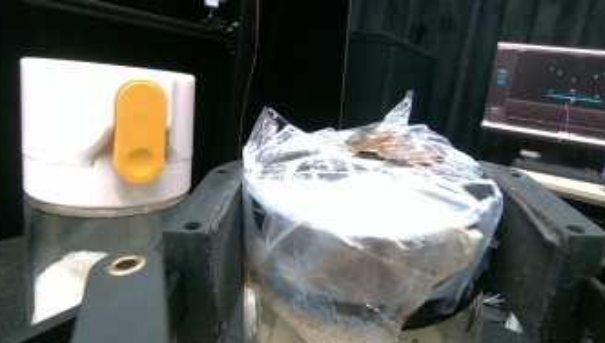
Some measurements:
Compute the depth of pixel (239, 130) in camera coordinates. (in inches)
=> Roughly 59.3 in
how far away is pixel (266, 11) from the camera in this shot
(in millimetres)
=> Roughly 1427 mm
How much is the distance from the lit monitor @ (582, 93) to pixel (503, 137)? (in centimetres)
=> Roughly 42.9 cm
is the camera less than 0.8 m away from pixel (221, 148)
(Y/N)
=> N
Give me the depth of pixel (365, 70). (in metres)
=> Roughly 1.477 m
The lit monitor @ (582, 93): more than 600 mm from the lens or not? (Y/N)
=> Y
